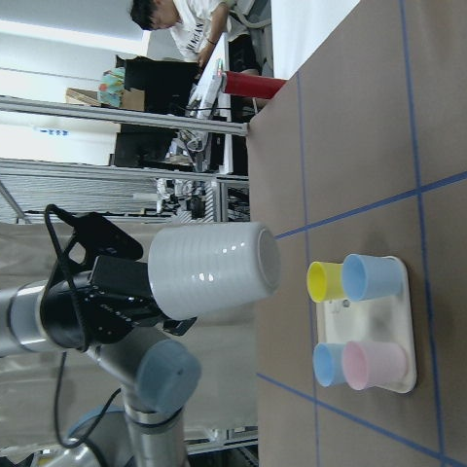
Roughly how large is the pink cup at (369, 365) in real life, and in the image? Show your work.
Physical size ≈ 10.1 cm
Edge pixels: (342, 365), (407, 365)
Apparent size = 407 - 342 = 65 px
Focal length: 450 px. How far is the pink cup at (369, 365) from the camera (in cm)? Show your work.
Distance from the camera = focal length * physical size / apparent size = 450 * 10.1 / 65 = 69.9 cm
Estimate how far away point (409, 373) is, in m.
0.71
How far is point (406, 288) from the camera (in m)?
0.72
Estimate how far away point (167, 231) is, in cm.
39.7
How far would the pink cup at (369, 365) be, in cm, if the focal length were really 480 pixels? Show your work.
Distance from the camera = focal length * physical size / apparent size = 480 * 10.1 / 65 = 74.6 cm
